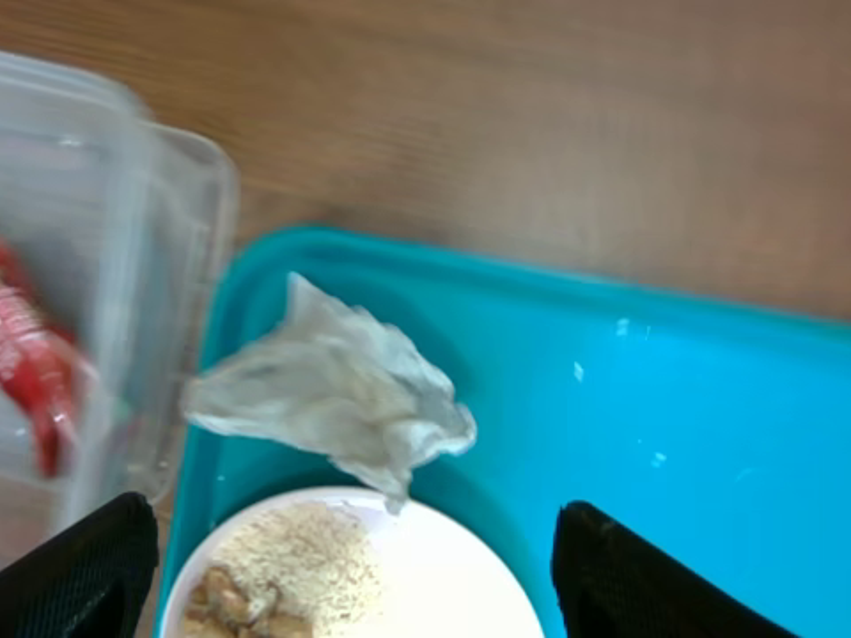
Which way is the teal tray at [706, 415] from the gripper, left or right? Right.
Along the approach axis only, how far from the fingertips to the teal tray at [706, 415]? ~15.2 centimetres.
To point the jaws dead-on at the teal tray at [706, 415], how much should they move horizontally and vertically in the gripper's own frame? Right by 16.5 centimetres, down by 8.6 centimetres.
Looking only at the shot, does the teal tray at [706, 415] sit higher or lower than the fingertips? Higher.
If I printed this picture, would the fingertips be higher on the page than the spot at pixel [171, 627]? Yes.
